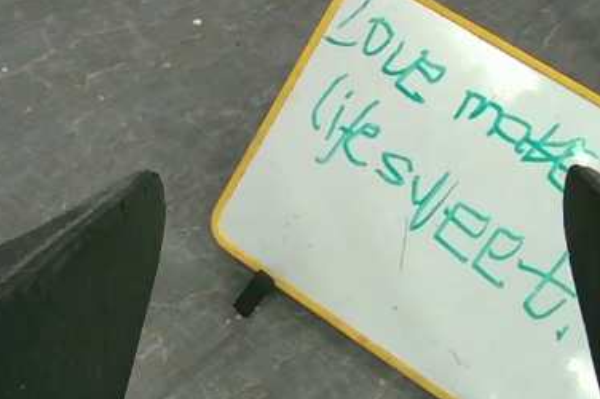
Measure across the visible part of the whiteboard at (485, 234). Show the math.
Actual size ≈ 20.7 cm
Endpoints: (404, 371), (575, 85)
Apparent size = √((575 - 404)² + (371 - 85)²) = 333 px
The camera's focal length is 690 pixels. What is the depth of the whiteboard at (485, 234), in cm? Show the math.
Distance = focal length × actual size / apparent size = 690 × 20.7 / 333 = 42.9 cm
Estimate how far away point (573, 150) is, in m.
0.413
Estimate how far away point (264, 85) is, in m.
0.577
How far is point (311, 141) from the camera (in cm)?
44.8
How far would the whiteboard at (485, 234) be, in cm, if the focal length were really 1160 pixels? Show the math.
Distance = focal length × actual size / apparent size = 1160 × 20.7 / 333 = 72.1 cm
